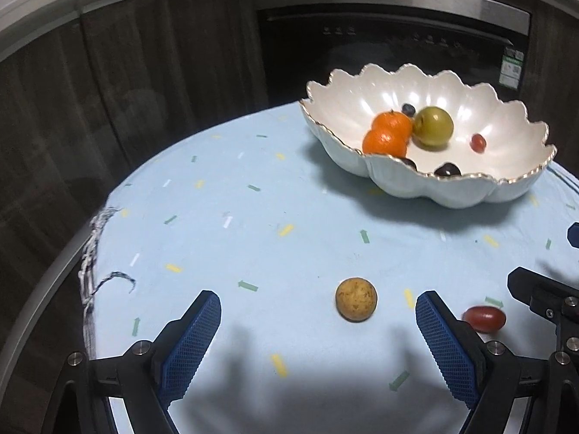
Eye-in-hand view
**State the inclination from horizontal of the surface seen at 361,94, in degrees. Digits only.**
49

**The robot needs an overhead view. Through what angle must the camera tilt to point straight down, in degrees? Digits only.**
46

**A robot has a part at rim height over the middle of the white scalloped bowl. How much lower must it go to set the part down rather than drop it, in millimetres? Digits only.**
60

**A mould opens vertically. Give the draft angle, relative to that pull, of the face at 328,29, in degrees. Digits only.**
2

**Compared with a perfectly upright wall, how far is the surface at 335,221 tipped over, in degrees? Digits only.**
90

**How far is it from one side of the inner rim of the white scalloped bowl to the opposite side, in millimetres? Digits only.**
270

